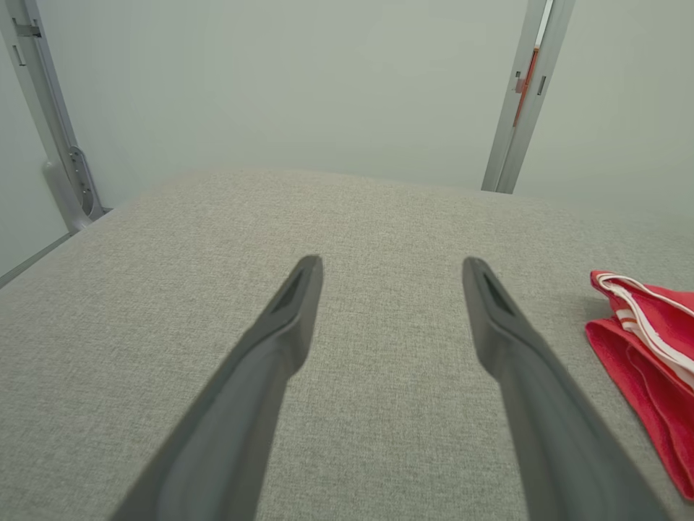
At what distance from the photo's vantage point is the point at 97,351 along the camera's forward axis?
0.237m

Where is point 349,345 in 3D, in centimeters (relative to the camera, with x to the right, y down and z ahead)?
(0.2, 5.7, 24.0)

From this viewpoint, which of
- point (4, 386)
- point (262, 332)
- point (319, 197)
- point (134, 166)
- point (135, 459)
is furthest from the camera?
point (134, 166)

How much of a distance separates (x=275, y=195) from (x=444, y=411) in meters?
0.308

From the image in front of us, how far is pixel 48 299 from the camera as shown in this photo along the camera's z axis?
27.9 cm

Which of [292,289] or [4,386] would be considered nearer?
[292,289]

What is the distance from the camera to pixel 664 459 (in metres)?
0.179

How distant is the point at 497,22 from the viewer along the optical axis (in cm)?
59.3

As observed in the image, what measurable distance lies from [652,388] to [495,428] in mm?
110

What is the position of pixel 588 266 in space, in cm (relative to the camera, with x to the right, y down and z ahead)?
(23.1, 0.6, 31.4)

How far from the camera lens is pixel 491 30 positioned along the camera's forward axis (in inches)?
23.69

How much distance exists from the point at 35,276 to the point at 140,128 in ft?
2.108

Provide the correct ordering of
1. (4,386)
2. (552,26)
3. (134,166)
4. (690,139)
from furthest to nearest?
(134,166) > (690,139) > (552,26) > (4,386)

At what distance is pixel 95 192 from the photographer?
0.939 m

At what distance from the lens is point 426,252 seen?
0.323m

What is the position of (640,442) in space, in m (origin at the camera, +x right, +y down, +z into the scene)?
(0.172, 0.108, 0.189)

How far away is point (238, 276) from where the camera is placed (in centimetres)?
29.6

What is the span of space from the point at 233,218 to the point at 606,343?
0.348 m

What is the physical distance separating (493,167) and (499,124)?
9.1 cm

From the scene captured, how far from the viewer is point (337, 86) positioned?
70.5 cm

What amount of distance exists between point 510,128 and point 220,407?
782mm

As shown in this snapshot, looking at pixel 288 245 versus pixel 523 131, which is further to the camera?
pixel 523 131

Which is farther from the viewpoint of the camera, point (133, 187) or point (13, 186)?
point (133, 187)
